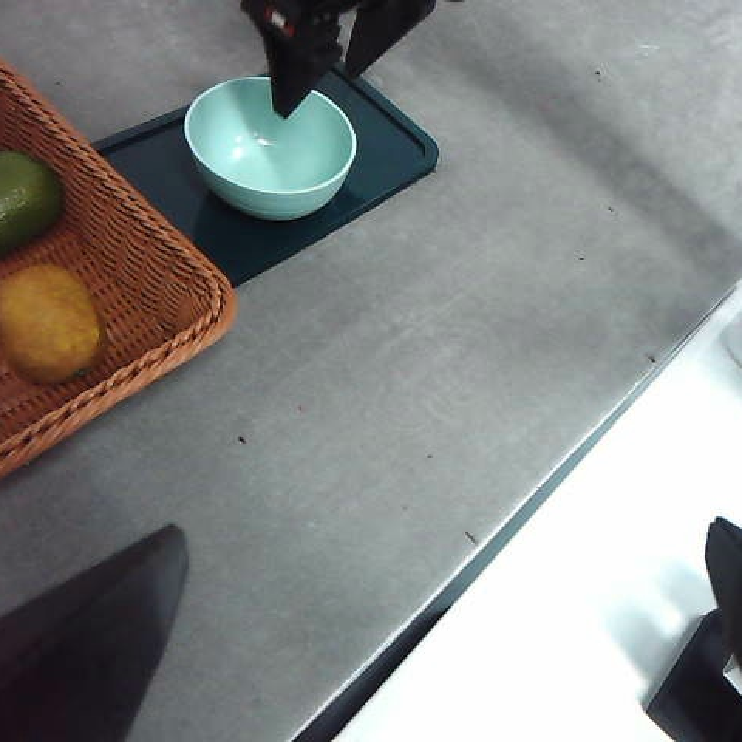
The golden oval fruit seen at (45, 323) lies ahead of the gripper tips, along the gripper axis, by 27.4 centimetres.
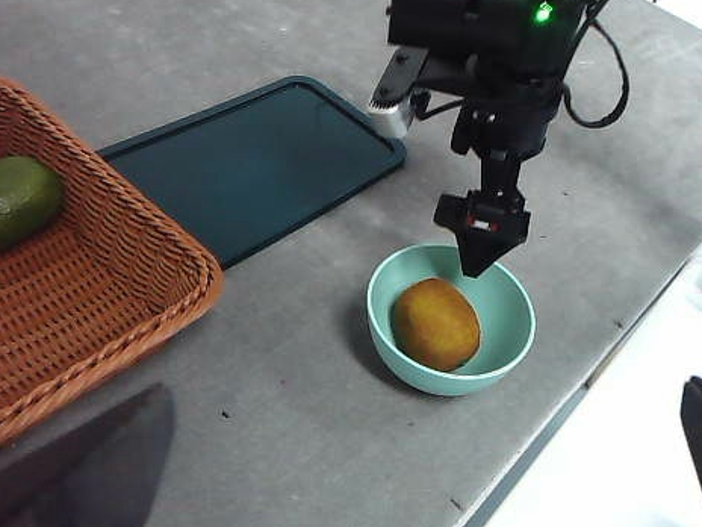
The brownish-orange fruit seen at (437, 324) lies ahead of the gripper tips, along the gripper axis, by 32.1 centimetres.
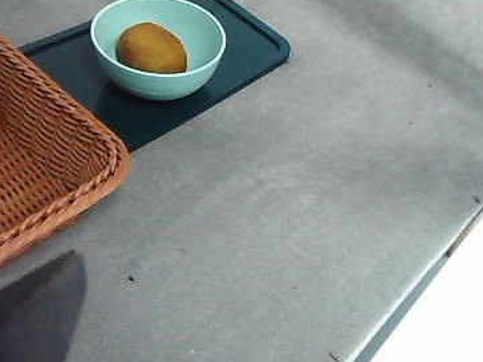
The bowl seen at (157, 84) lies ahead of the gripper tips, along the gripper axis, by 41.1 centimetres.
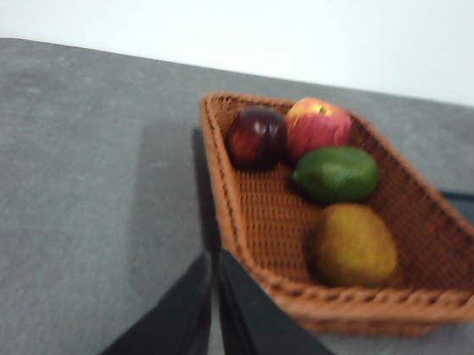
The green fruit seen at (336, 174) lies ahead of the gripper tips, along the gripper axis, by 21.9 centimetres.
